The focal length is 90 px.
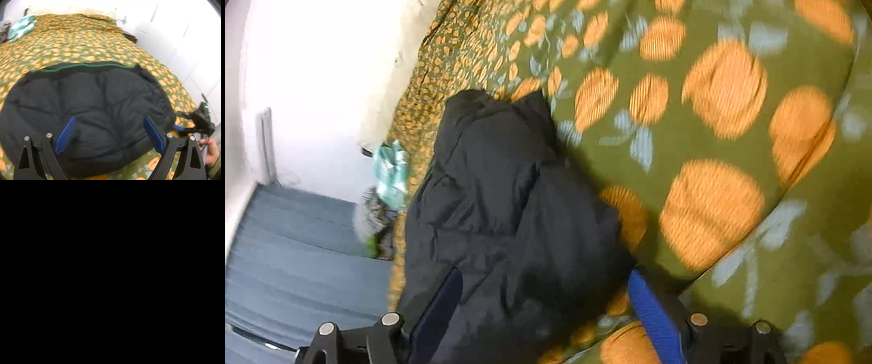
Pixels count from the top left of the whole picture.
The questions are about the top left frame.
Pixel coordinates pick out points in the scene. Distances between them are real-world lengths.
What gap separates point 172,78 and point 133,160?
569 mm

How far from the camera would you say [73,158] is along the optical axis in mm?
114

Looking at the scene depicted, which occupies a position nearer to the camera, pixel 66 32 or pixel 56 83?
pixel 56 83

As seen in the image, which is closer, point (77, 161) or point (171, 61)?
point (77, 161)

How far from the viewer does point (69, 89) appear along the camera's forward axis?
0.204 metres

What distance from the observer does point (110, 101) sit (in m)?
0.210

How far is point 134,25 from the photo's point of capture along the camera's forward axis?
5.272ft

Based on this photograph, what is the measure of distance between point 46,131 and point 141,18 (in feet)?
7.454

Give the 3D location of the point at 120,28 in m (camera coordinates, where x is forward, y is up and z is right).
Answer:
(1.089, 0.879, 0.144)

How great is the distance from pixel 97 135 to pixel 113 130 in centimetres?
3.4

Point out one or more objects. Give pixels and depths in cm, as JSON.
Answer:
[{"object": "green bedspread", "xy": [81, 43], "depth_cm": 56.4}, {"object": "folded black puffer jacket", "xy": [86, 112], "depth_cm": 17.5}]

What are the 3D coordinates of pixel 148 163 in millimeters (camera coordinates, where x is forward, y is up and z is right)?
(167, -198, 105)

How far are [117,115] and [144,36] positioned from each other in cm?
185.9

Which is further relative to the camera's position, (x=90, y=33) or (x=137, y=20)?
(x=137, y=20)

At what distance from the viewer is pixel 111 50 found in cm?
55.7

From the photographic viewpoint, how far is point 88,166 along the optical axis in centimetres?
11.5

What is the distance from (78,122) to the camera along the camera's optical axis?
0.553 ft

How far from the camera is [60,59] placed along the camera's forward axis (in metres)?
0.363
